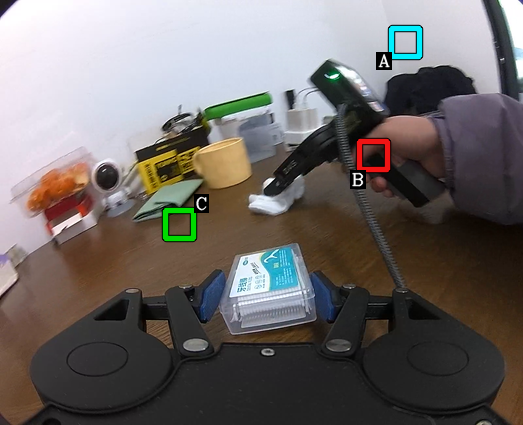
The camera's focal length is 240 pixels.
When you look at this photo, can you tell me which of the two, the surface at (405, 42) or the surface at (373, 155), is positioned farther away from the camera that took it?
surface at (405, 42)
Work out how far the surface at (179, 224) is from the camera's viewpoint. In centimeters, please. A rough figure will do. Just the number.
37
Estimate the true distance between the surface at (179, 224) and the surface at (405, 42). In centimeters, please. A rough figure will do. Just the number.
136
